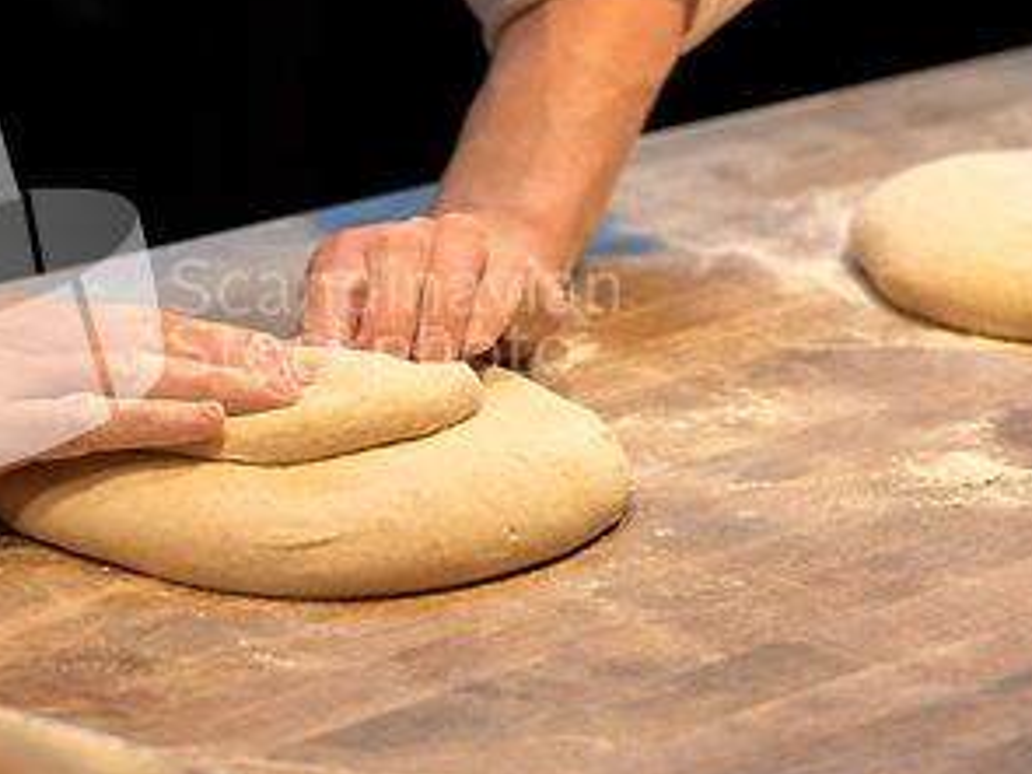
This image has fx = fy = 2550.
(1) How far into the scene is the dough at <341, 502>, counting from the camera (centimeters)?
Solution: 97.5 cm.
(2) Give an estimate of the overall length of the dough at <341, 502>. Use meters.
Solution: 0.235 m.
